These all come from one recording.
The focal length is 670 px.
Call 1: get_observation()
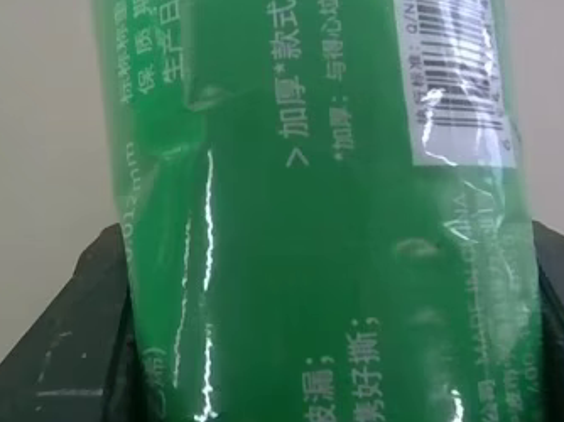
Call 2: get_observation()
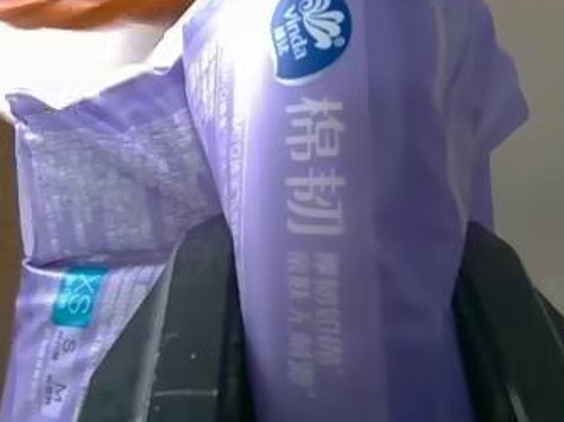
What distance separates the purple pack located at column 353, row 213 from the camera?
It's about 2.6 inches away.
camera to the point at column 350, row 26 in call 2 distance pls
Its depth is about 2.8 inches.
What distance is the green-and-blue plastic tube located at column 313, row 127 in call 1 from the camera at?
Its depth is about 2.4 inches.
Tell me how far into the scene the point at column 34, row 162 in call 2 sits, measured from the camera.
The depth is 5.2 inches.
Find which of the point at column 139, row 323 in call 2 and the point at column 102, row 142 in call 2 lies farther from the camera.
Farther: the point at column 102, row 142 in call 2
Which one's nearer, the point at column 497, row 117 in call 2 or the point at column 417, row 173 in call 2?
It's the point at column 417, row 173 in call 2.
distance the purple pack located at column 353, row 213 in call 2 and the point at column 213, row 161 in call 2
I'd say 1.1 inches.
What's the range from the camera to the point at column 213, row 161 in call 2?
3.4 inches, roughly.
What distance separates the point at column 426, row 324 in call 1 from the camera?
2.4 inches or so.
